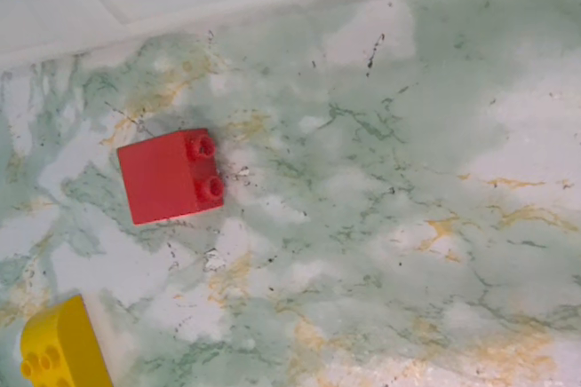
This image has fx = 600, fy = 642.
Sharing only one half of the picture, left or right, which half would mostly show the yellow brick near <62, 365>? Left
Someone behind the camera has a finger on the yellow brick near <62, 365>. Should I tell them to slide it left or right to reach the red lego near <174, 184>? Right
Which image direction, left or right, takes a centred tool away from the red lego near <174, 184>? Right
